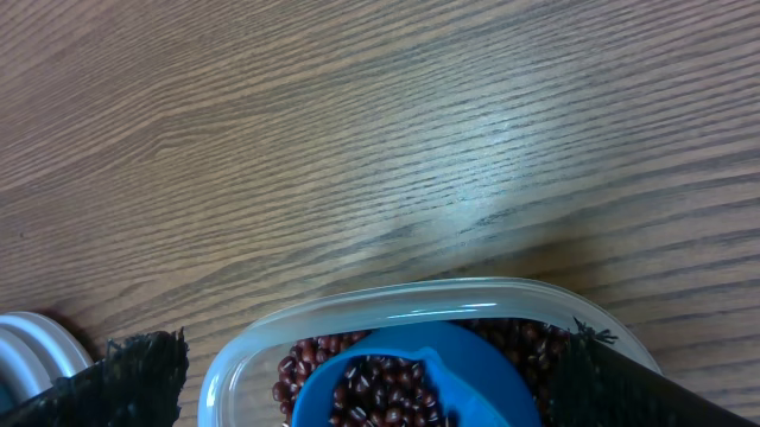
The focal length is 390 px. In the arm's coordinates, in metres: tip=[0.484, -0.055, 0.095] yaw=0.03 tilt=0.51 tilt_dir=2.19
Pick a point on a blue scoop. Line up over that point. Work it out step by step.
Blue scoop: pixel (475, 368)
Spot straight below the gripper: (403, 321)
Offset right in the image ~ 0.023 m
Offset up in the image ~ -0.013 m
Image right, in the arm's axes = (cos(yaw), sin(yaw)) = (cos(0.03), sin(0.03)) = (1.000, 0.030)
Image up, in the arm's axes = (-sin(yaw), cos(yaw)) = (-0.030, 1.000)
Move = offset right * image right + offset up * image up = 0.023 * (1.000, 0.030) + (-0.013) * (-0.030, 1.000) = (0.023, -0.012) m
Goal = tip + move = (0.484, -0.055) + (0.023, -0.012) = (0.507, -0.067) m
Length of the move = sqrt(0.023**2 + (-0.012)**2) = 0.026 m
Lined up already (within 0.02 m)? 0.026 >= 0.02, so no
